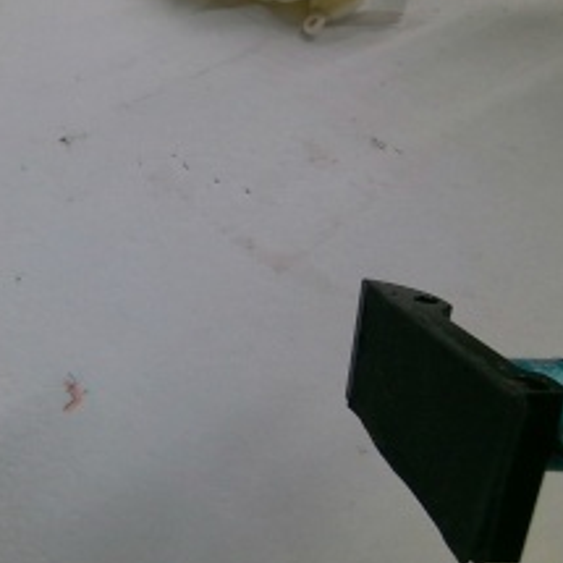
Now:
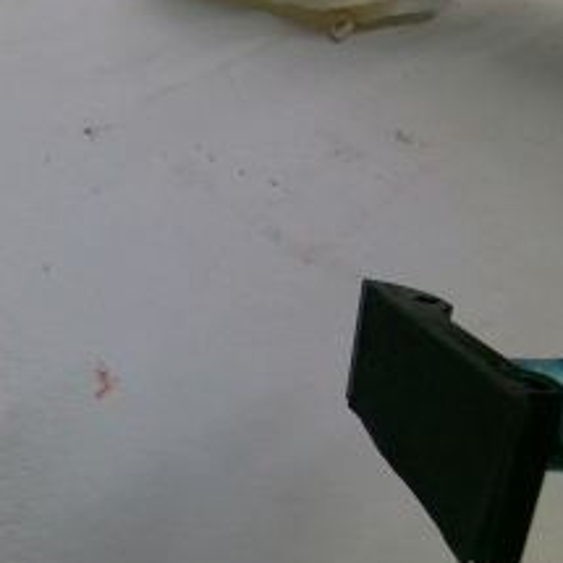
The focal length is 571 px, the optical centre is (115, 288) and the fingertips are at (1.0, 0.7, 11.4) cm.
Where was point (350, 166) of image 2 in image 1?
[325, 173]
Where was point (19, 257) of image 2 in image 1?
out of view
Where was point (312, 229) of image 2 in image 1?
[285, 237]
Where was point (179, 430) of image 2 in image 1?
[147, 443]
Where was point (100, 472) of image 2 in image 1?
[67, 486]
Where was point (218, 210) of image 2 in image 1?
[192, 219]
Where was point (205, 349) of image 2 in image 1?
[175, 360]
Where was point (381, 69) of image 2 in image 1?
[357, 74]
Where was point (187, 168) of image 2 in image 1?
[161, 177]
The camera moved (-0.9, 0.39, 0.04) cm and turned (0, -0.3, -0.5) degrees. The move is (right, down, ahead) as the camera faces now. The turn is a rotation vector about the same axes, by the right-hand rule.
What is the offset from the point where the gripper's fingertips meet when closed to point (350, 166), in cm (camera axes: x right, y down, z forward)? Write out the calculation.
In image 1: (325, 173)
Lens distortion: small
With the camera's turn undone = (325, 173) rotated by (0, 0.3, 0.5) degrees = (329, 175)
Parallax in x = 329 - 350 = -21 px
Pixels from centre = 329 - 115 = 214 px
Depth = (focal length * move right - pixels from centre * move ahead) / parallax = (571 * (-0.9) - 214 * 0.04) / (-21) = (-513.9 - 8.56) / (-21) = -522.46 / (-21) = 24.9 cm
Right of the camera = (x - centre x) * depth / focal length = (350 - 115) * 24.9 / 571 = 10.2 cm
Down from the camera = (y - centre y) * depth / focal length = (166 - 288) * 24.9 / 571 = -5.3 cm
Offset = (right, down, depth) - fingertips = (10.2, -5.3, 24.9) - (1.0, 0.7, 11.4) = (9.2, -6.0, 13.5) cm
If I closed now, would that point be between the fingertips? no
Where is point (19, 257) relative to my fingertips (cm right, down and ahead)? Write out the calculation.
In image 1: out of view, so can't triangulate
Depth by eye: about 21.6 cm
Right of the camera = (x - centre x) * depth / focal length = (19 - 115) * 21.6 / 571 = -3.6 cm
Down from the camera = (y - centre y) * depth / focal length = (257 - 288) * 21.6 / 571 = -1.2 cm
Offset = (right, down, depth) - fingertips = (-3.6, -1.2, 21.6) - (1.0, 0.7, 11.4) = (-4.6, -1.9, 10.2) cm
If I closed now, would that point be between the fingertips? no
